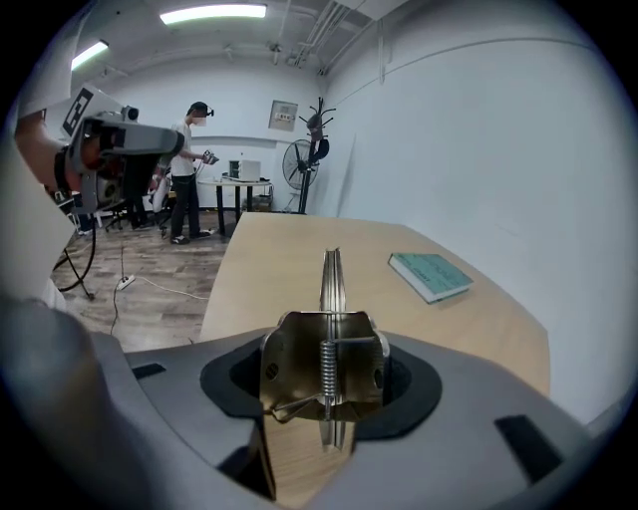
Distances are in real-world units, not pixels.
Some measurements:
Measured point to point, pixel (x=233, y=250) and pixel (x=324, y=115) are 319.8cm apart.
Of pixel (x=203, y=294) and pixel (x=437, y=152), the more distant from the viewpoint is pixel (x=203, y=294).
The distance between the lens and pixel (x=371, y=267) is 39.5cm.
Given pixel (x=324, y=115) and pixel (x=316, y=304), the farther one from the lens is pixel (x=324, y=115).
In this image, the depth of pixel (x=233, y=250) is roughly 34.7cm.
